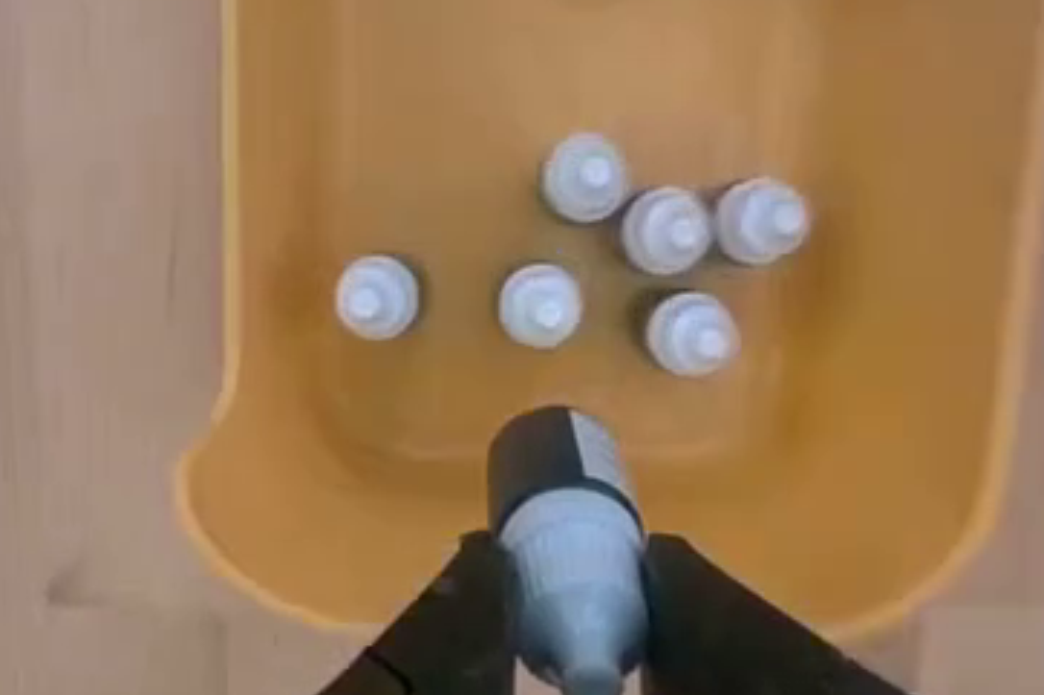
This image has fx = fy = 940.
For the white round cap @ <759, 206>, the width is 18 millimeters.
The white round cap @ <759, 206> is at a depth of 188 millimeters.
